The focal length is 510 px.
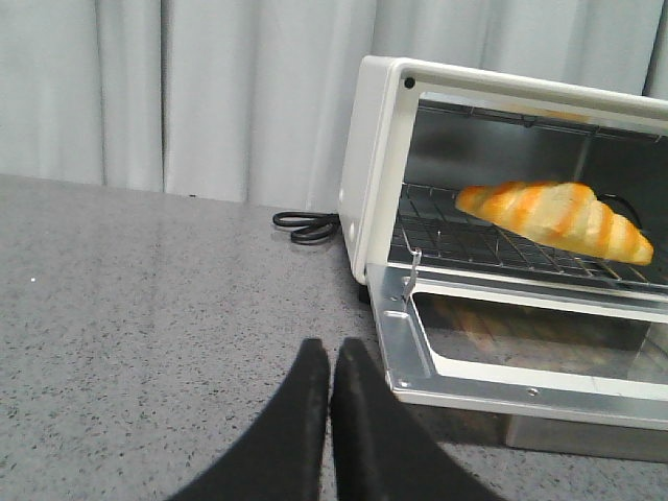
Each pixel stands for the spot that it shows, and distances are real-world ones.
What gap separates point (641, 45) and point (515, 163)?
0.837 feet

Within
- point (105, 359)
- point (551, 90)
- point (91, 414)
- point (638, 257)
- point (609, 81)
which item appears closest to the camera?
point (91, 414)

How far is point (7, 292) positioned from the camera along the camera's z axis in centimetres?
38.3

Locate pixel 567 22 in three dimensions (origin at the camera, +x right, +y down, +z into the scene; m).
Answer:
(0.285, -0.254, 0.637)

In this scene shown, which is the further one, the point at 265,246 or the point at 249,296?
the point at 265,246

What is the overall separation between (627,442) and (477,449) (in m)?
0.087

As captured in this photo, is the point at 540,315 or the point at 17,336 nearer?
the point at 17,336

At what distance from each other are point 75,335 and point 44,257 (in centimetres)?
13.6

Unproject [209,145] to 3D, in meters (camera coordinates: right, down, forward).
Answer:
(-0.159, -0.106, 0.653)

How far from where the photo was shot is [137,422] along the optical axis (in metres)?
0.277

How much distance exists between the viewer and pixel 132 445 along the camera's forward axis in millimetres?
262

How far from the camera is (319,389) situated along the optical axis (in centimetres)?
8.8

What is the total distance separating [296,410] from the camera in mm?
81

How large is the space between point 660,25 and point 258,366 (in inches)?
26.57

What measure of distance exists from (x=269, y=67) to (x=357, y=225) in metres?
0.303

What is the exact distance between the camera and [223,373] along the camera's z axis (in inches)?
12.90

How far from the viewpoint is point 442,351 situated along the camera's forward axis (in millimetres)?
389

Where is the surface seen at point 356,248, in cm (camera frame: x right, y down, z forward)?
(1.8, 1.6, 42.1)

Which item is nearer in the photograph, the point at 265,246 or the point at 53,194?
the point at 265,246

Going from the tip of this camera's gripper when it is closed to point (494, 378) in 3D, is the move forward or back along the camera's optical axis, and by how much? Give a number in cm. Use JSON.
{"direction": "forward", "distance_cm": 18.6}

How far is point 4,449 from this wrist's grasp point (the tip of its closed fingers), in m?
0.217

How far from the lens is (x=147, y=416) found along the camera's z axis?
282 mm

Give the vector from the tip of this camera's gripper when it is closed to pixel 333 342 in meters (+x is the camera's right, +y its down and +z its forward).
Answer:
(0.000, 0.051, 0.266)

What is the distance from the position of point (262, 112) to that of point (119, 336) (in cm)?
38.2

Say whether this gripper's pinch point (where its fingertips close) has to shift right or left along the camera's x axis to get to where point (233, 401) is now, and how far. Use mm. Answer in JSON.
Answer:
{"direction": "left", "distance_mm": 59}

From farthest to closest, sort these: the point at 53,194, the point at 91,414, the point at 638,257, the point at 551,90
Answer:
the point at 53,194 → the point at 638,257 → the point at 551,90 → the point at 91,414

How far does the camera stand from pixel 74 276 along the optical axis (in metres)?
0.421
